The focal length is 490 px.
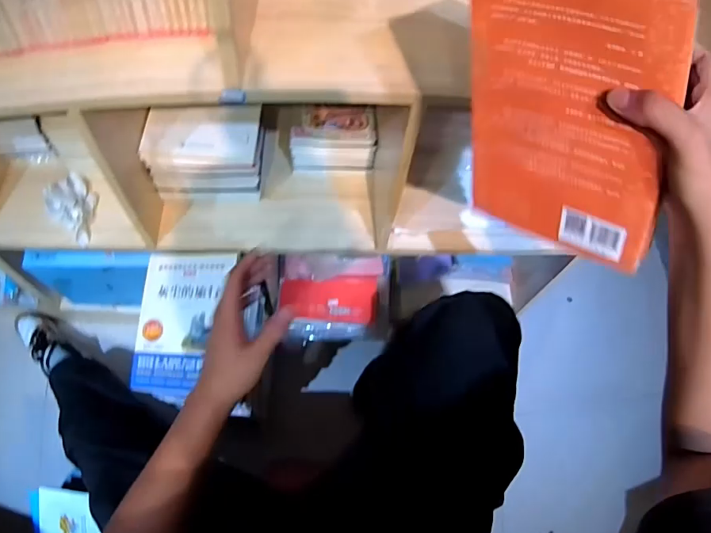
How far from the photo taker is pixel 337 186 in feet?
2.875

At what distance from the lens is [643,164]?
28.7 cm

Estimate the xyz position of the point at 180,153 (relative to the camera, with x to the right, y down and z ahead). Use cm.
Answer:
(-27.1, -17.3, 70.9)

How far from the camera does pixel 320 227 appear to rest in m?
0.856

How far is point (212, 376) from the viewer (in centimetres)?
47.1

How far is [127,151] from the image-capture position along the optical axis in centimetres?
66.4

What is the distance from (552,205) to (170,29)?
1.531 ft

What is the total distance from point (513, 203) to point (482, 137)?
0.062m

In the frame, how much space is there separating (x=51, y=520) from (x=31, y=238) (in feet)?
1.874

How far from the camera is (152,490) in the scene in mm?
402

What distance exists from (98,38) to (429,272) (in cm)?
86.3

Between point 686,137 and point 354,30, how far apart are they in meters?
0.407

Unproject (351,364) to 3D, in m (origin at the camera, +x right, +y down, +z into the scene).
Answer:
(-0.010, 0.246, 1.209)

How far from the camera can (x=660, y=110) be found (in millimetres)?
246

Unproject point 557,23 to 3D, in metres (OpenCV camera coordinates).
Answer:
(0.133, -0.156, 0.269)

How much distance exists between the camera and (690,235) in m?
0.288

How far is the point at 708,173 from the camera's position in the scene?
0.825 ft
